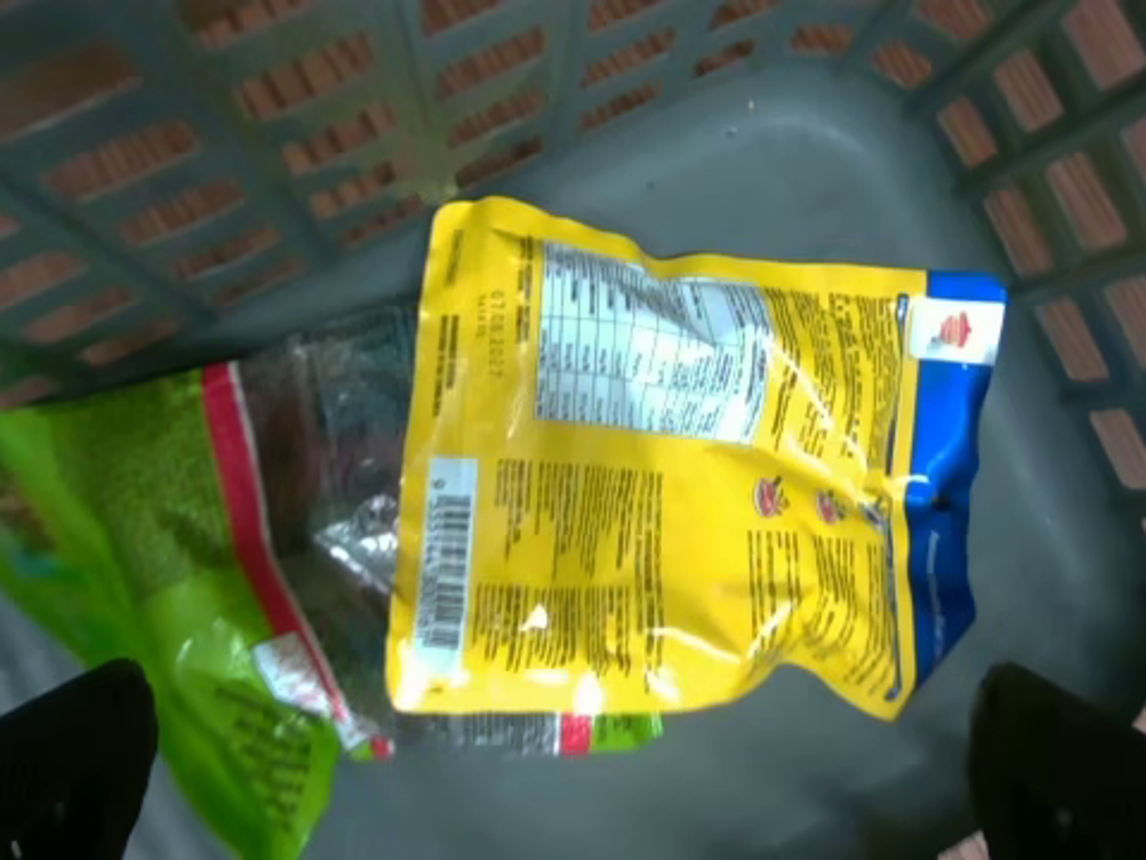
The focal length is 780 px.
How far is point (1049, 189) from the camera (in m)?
0.21
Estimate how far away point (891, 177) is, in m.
0.24
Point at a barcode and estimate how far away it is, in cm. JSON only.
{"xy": [450, 476], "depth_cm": 19.3}
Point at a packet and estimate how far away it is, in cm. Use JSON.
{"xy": [695, 445], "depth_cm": 21.3}
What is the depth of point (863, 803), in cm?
23.5
